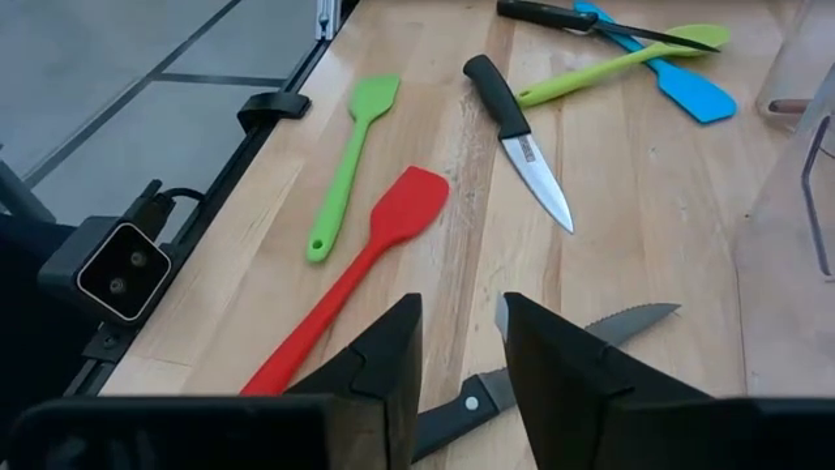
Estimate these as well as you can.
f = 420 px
- If a scanner read this picture from top to bottom, which of the handle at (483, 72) or the pale steel blade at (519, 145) would get scanned last? Format: JSON
- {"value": "the pale steel blade"}
- As the camera sees it, are both 'the gripper isn't right of the handle' and 'the handle isn't left of the gripper' true? Format: JSON
- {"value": "yes"}
- If a perception system reported the pale steel blade's side relative to the gripper in the camera view without error, which side would it report, right or left? Format: JSON
- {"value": "right"}
